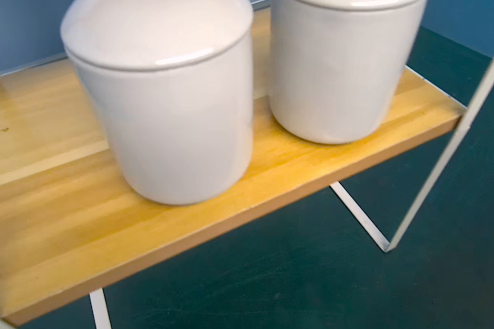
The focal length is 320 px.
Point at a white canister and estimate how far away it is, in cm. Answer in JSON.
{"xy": [156, 25], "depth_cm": 10.8}
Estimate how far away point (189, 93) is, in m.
0.115
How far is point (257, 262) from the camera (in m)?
0.311
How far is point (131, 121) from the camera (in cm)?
12.0
